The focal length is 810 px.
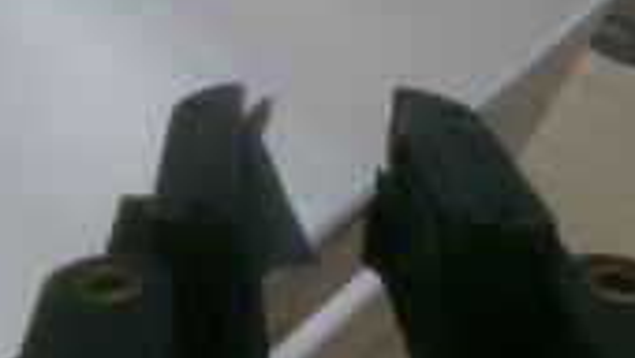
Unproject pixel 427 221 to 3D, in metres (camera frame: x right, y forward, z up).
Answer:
(0.011, 0.083, -0.004)

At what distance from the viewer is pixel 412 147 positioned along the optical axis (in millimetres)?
92

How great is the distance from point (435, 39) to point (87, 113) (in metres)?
0.126

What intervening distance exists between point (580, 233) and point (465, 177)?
222 millimetres

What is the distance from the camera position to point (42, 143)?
27.7cm

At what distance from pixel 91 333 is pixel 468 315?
3.4 cm

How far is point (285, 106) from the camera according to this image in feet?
0.967

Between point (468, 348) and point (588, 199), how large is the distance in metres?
0.236

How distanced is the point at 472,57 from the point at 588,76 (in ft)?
0.363

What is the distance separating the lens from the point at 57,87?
0.290m

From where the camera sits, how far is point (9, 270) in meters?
0.252

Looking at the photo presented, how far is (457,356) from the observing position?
7.8 cm

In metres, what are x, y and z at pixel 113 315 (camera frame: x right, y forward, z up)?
(-0.016, 0.063, -0.011)

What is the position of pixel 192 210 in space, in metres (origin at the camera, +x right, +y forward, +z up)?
(-0.012, 0.075, -0.003)

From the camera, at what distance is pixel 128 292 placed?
6.7 centimetres

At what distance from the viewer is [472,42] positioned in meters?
0.238

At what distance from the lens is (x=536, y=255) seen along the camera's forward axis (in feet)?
0.244
